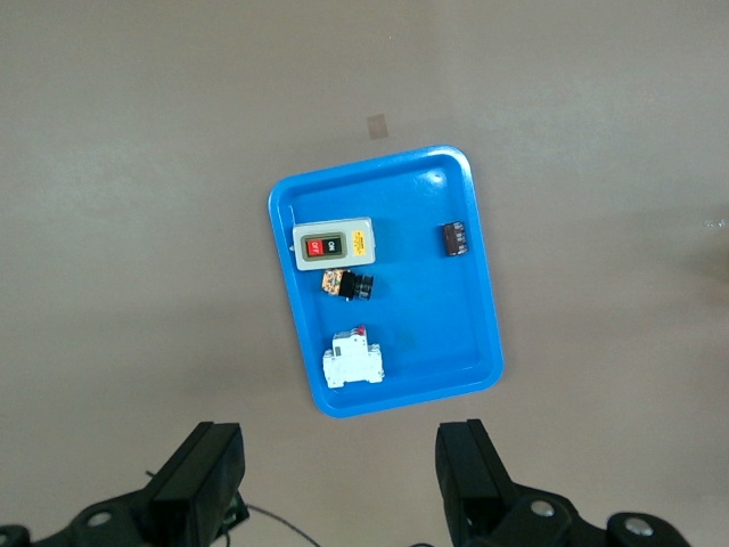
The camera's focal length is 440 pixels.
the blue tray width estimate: 0.262 m
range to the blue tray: 0.617 m
